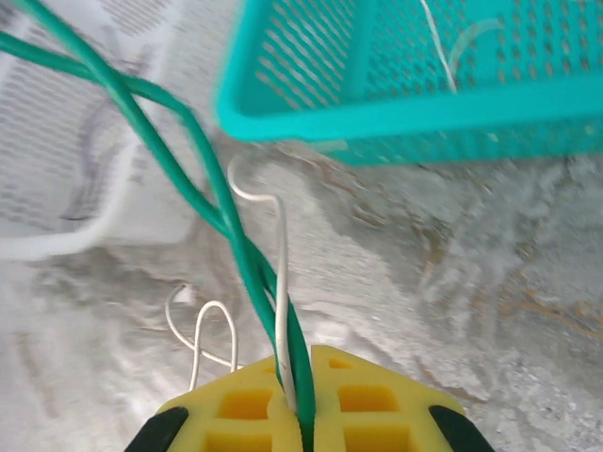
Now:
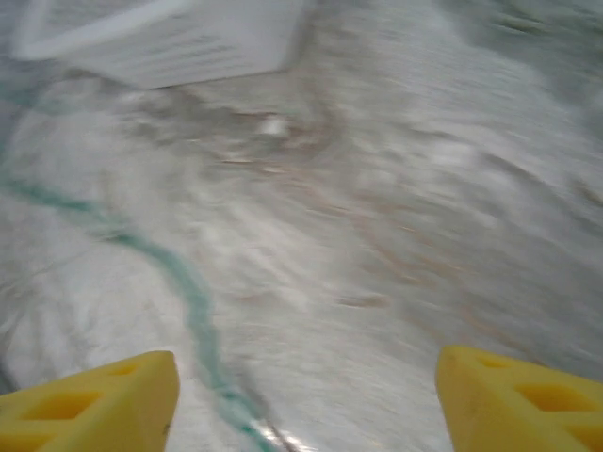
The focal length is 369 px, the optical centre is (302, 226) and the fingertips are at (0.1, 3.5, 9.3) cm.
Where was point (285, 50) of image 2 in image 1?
[190, 225]
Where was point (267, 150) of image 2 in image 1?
[180, 319]
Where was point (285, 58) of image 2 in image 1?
[190, 232]
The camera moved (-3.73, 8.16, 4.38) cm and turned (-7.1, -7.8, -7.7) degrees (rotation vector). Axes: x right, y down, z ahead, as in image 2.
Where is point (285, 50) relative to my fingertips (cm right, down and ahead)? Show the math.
Match in image 1: (190, 225)
Lens distortion: small
With the camera's turn undone = (190, 225) rotated by (7.1, 7.8, 7.7) degrees = (246, 168)
Parallax in y = 168 - 50 = 118 px
Pixels from centre = 168 - 226 = -58 px
Depth = (focal length × move down - pixels from centre × move ahead) / parallax = (369 × 8.16 - (-58) × 4.38) / 118 = (3011.04 - (-254.04)) / 118 = 3265.08 / 118 = 27.7 cm
Right of the camera = (x - centre x) × depth / focal length = (285 - 302) × 27.7 / 369 = -1.3 cm
Down from the camera = (y - centre y) × depth / focal length = (50 - 226) × 27.7 / 369 = -13.2 cm
Offset = (right, down, depth) - fingertips = (-1.3, -13.2, 27.7) - (0.1, 3.5, 9.3) = (-1.4, -16.7, 18.4) cm
Would the fingertips close on that exact spot? no
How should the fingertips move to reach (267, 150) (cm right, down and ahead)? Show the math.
Match in image 1: (180, 319)
Lens distortion: small
With the camera's turn undone = (180, 319) rotated by (7.1, 7.8, 7.7) degrees = (228, 256)
Parallax in y = 256 - 150 = 106 px
Pixels from centre = 256 - 226 = 30 px
Depth = (focal length × move down - pixels from centre × move ahead) / parallax = (369 × 8.16 - 30 × 4.38) / 106 = (3011.04 - 131.4) / 106 = 2879.64 / 106 = 27.2 cm
Right of the camera = (x - centre x) × depth / focal length = (267 - 302) × 27.2 / 369 = -2.6 cm
Down from the camera = (y - centre y) × depth / focal length = (150 - 226) × 27.2 / 369 = -5.6 cm
Offset = (right, down, depth) - fingertips = (-2.6, -5.6, 27.2) - (0.1, 3.5, 9.3) = (-2.7, -9.1, 17.9) cm
Would the fingertips close on that exact spot? no
